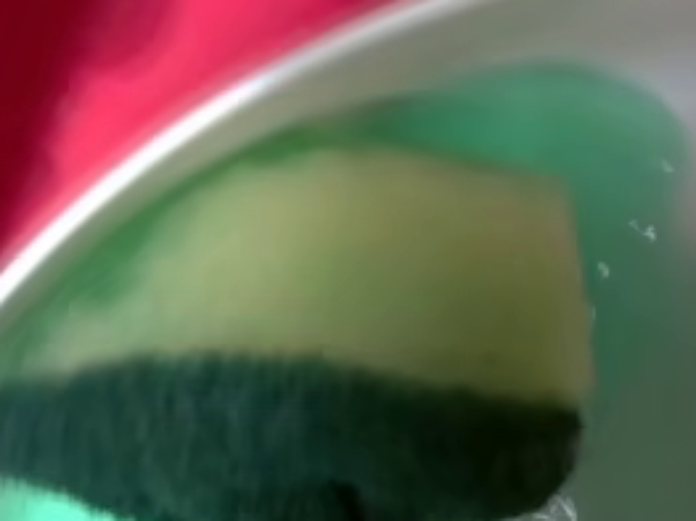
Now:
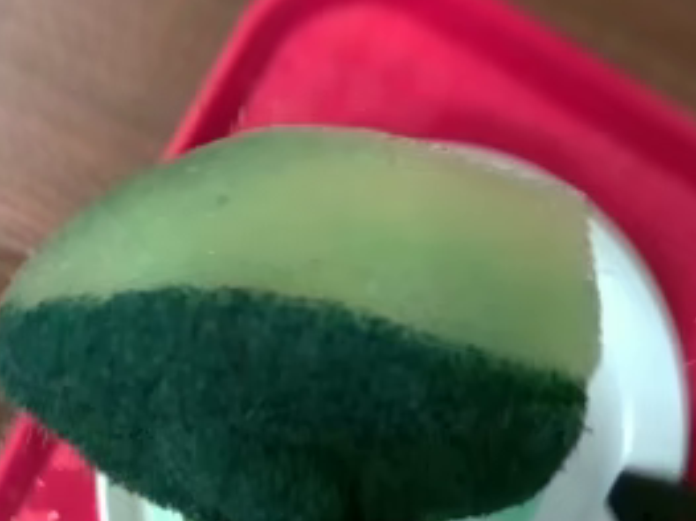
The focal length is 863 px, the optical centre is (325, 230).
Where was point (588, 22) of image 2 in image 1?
out of view
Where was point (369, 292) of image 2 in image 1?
moved
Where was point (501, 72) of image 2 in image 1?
out of view
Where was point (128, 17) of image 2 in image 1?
out of view
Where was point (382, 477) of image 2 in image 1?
on the gripper
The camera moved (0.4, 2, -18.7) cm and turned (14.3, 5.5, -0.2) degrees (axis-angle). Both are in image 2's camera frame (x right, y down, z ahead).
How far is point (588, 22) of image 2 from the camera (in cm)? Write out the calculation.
Match in image 1: out of view, so can't triangulate
Depth ≈ 29.0 cm
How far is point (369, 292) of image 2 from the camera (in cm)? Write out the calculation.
Match in image 1: it moved, so can't triangulate
Depth ≈ 7.7 cm
